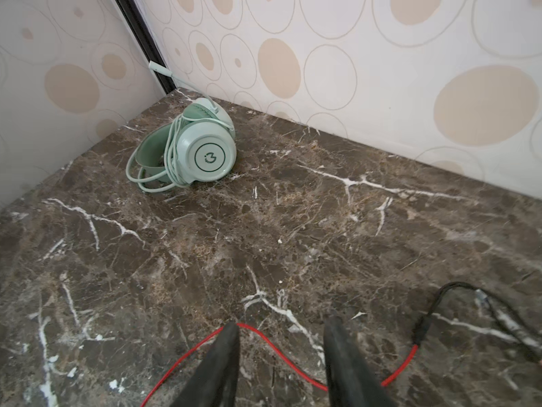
What is the distance between the camera and the surface at 358,290?
~27.9 centimeters
Is the surface at 496,199 set back farther from the camera than the surface at 242,87?
no
Need depth of the surface at 203,291 from the camera.
~32.1 centimeters
Tell me which of the surface at 439,50 and the surface at 232,86 is more distant from the lens.
the surface at 232,86
What's the distance to the surface at 336,111 from the camera position?
~42.6 centimeters
